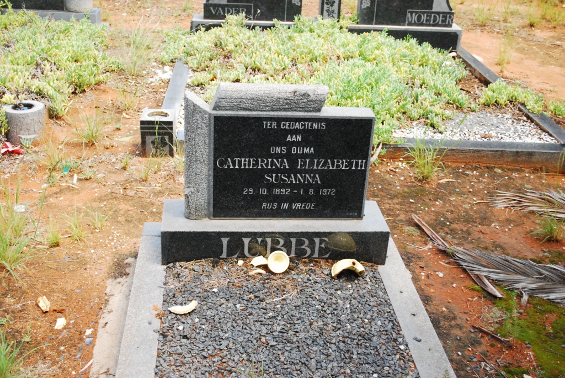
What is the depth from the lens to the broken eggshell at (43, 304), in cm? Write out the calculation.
Edges: (39, 297), (48, 311)
True size parallel to the image plane ≈ 6.1 cm
Size in the image = √((48 − 39)² + (311 − 297)²) = 17 px
Focal length ≈ 660 px
Distance from the camera = focal length × true size ÷ size in the image = 660 × 6.1 ÷ 17 = 236.8 cm
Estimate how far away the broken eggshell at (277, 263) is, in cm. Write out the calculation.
Edges: (278, 250), (278, 273)
True size parallel to the image plane ≈ 8.7 cm
Size in the image = 273 − 250 = 23 px
Distance from the camera = focal length × true size ÷ size in the image = 660 × 8.7 ÷ 23 = 249.7 cm
